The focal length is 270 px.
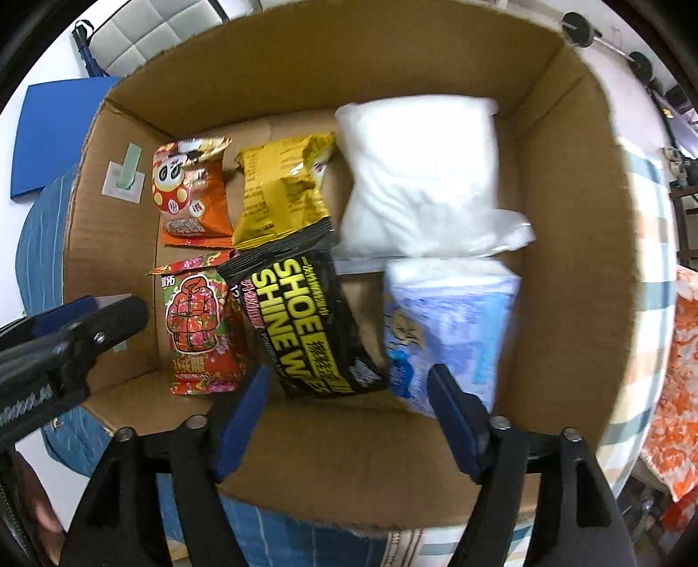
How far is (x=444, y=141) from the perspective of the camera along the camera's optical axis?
115mm

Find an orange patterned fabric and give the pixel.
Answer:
[684, 372]

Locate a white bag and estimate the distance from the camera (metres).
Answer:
[419,173], 0.118 metres

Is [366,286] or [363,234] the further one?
[366,286]

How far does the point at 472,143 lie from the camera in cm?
11.4

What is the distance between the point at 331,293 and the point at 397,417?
0.10 metres

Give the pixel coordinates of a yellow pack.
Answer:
(278, 191)

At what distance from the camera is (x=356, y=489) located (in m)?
0.10

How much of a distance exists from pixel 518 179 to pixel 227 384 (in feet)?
0.81

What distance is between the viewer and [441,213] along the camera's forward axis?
11.9cm

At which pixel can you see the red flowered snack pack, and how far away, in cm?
(197, 323), 16.1 cm

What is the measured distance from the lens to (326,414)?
169mm

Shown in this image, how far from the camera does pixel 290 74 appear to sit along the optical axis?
13.9 centimetres

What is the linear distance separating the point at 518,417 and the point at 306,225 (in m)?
0.20

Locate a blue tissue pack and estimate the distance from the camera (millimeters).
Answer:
[445,331], 122 millimeters

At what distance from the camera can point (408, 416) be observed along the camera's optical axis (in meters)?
0.17

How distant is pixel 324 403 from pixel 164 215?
0.17 meters

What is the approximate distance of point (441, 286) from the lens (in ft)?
0.39

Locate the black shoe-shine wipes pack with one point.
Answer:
(309, 318)

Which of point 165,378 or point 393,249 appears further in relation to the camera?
point 165,378

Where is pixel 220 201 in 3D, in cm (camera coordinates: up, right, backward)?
(5.6, -8.6, -16.3)

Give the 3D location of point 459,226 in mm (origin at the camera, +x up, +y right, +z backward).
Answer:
(27, 52, -120)
